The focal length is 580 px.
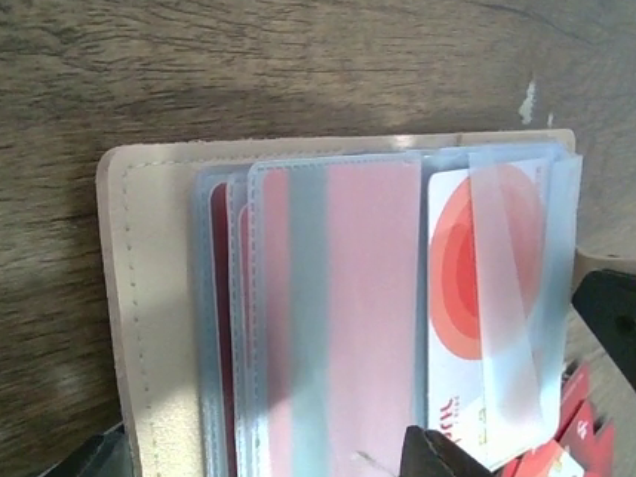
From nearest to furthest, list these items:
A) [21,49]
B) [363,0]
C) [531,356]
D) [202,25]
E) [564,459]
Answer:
[21,49] < [202,25] < [363,0] < [531,356] < [564,459]

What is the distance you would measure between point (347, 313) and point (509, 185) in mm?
70

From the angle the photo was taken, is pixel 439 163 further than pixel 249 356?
Yes

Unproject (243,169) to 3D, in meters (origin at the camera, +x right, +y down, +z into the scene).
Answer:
(-0.013, -0.012, 0.098)

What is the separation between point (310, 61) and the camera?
4.87 inches

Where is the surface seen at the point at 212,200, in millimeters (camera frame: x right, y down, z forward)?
(-17, -6, 95)

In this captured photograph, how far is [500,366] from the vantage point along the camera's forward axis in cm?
16.7

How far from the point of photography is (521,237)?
16.6 centimetres

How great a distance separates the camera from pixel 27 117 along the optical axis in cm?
8.4

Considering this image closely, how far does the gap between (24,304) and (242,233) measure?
3.6cm

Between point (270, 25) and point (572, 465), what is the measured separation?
0.213 meters

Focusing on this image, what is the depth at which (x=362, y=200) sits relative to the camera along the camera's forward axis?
0.116 m

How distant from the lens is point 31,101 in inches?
3.31

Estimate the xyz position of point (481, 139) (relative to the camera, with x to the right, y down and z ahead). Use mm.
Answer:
(46, -28, 170)

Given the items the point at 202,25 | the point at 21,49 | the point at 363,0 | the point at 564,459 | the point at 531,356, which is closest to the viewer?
the point at 21,49

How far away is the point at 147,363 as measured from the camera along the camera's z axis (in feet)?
0.301

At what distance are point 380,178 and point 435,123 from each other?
0.152ft

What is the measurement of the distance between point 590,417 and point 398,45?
0.207 m

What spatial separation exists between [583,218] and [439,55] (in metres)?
0.114

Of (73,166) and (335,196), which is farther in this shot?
(335,196)

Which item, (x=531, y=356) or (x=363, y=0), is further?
(x=531, y=356)

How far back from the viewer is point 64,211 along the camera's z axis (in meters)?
0.089

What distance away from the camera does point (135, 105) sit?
0.096 m
